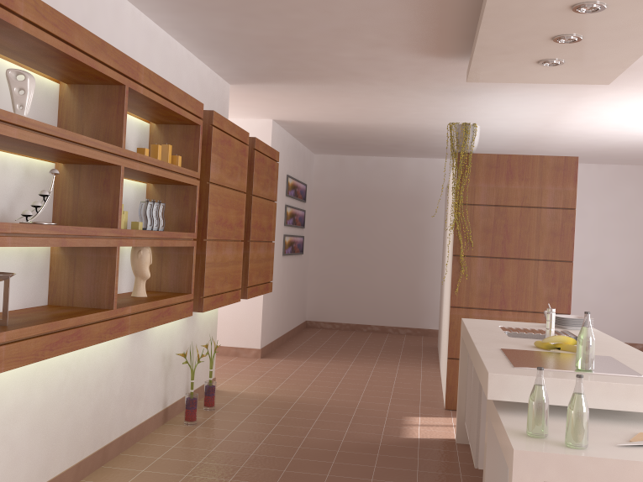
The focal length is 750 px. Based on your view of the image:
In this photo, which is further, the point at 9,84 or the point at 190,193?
the point at 190,193

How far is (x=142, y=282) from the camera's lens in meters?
3.78

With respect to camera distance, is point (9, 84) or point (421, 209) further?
point (421, 209)

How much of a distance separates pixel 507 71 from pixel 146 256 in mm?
2462

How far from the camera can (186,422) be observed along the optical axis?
4903 millimetres

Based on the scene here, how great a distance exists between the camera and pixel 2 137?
2300 mm

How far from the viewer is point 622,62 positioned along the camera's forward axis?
424 cm

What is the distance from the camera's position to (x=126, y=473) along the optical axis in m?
3.87

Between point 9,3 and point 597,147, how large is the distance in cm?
760

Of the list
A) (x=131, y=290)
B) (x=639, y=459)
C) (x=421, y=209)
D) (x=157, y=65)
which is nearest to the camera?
(x=639, y=459)

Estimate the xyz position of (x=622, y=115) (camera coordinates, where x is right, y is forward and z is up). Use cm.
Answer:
(264, 658, 110)

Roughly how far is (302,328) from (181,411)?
517 cm

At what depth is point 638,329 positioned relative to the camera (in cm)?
1011

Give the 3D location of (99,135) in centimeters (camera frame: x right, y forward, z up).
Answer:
(-94, 313, 45)

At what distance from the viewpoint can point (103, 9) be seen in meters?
3.70

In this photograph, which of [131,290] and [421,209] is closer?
[131,290]

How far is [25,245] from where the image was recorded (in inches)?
94.4

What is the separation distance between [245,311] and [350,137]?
2.49m

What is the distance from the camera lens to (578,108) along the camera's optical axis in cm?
638

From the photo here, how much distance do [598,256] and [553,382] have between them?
26.1 feet

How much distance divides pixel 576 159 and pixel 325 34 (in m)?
2.34

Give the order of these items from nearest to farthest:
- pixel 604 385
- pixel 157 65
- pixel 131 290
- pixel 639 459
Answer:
1. pixel 639 459
2. pixel 604 385
3. pixel 131 290
4. pixel 157 65

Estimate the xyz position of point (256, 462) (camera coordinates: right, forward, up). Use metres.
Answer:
(-0.36, 4.18, -1.24)
